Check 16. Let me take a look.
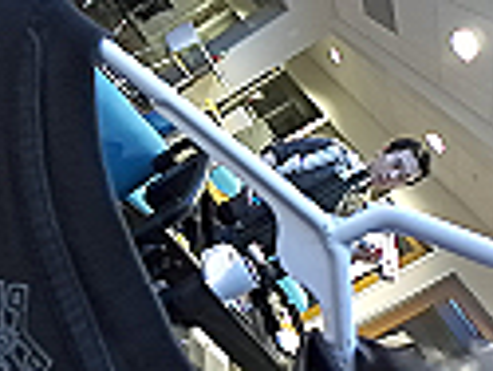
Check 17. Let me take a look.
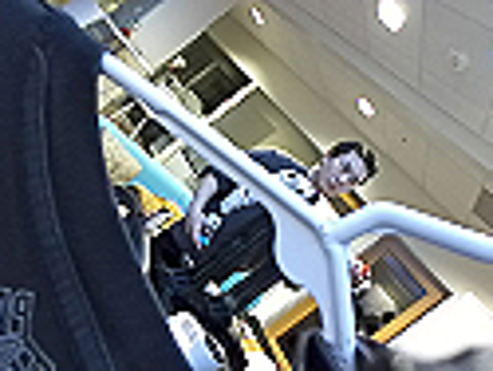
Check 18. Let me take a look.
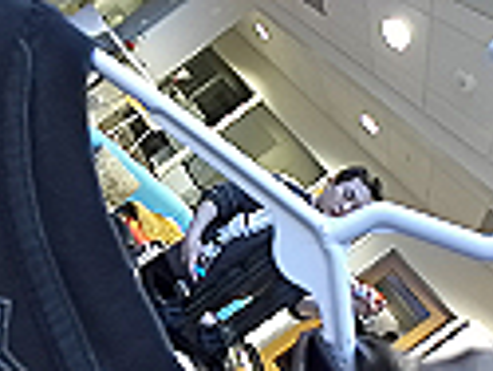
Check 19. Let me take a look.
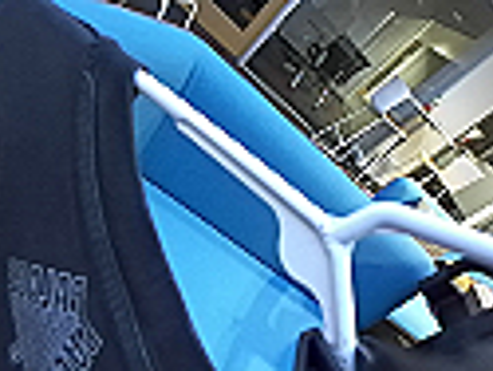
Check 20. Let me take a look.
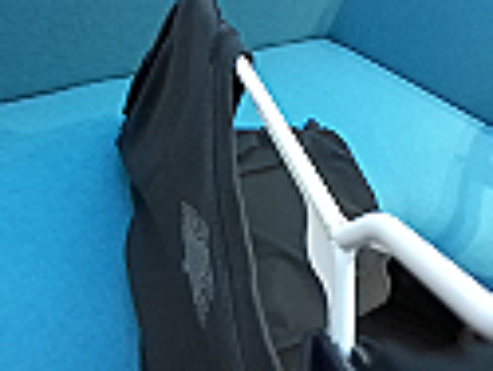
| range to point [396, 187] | 0.65 metres |
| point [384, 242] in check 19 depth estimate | 0.99 metres |
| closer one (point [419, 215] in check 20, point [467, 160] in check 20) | Point [419, 215] in check 20 |
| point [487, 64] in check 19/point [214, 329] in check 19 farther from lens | Point [487, 64] in check 19 |
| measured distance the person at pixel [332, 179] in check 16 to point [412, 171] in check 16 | 0.44 metres |
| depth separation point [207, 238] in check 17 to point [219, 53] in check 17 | 3.00 metres |
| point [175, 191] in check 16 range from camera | 1.12 metres |
